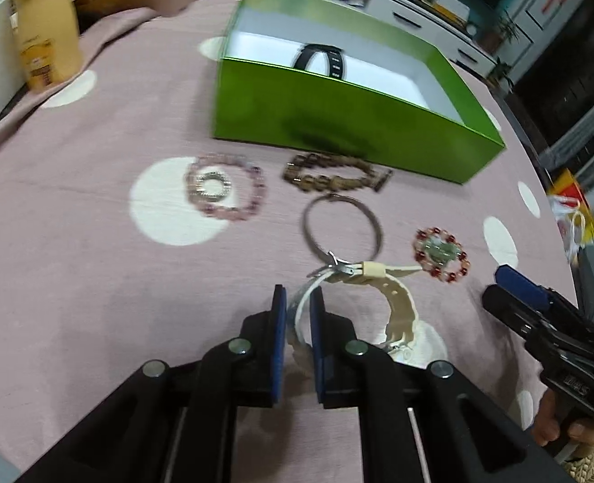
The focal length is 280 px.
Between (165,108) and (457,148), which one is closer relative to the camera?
(165,108)

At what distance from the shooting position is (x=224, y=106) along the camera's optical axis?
0.17m

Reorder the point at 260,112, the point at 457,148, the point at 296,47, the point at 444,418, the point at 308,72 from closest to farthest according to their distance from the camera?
the point at 444,418, the point at 308,72, the point at 260,112, the point at 457,148, the point at 296,47

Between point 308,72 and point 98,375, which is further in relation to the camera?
point 308,72

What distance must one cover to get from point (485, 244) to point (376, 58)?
289 mm

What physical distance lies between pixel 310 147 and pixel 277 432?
8.15 inches

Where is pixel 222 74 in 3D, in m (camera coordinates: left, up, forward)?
(0.047, 0.103, 0.147)

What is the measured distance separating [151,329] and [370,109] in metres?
0.20

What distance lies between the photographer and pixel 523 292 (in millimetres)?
171

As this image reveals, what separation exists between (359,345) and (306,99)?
15.8 cm

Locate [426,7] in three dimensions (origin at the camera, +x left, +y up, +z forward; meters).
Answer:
(-0.913, 1.606, 1.252)

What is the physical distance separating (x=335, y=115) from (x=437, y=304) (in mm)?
168

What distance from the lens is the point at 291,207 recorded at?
7.75 inches

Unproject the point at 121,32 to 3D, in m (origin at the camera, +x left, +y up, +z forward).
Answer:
(0.214, 0.248, 0.213)

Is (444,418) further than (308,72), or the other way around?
(308,72)

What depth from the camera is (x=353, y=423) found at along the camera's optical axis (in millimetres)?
148

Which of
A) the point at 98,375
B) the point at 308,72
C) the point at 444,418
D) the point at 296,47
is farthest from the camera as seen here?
the point at 296,47

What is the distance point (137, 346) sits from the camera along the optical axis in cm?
13.0

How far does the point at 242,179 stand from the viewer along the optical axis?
194mm

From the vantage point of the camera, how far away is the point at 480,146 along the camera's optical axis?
21.5 centimetres

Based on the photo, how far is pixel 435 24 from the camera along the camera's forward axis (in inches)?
51.92

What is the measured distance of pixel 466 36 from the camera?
4.427 feet

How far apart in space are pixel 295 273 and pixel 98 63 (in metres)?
0.30
